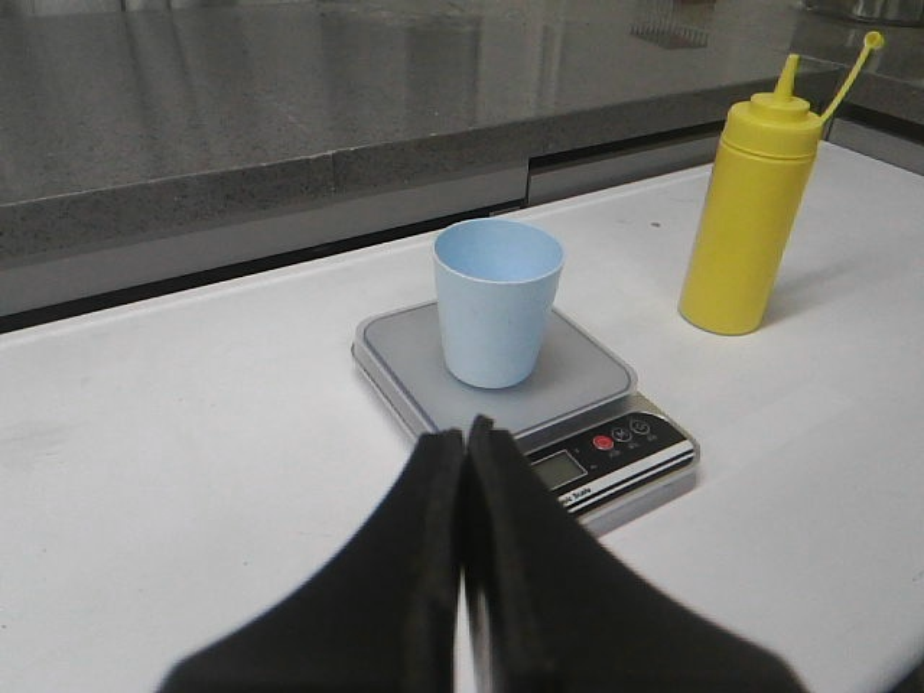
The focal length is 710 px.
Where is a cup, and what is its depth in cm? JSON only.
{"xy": [495, 301], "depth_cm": 37.8}
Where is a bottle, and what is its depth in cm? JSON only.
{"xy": [748, 211], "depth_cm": 49.7}
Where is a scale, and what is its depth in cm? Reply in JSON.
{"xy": [592, 389], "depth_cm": 43.5}
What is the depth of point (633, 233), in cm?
69.9
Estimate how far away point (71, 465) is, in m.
0.413
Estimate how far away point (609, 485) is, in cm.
38.9
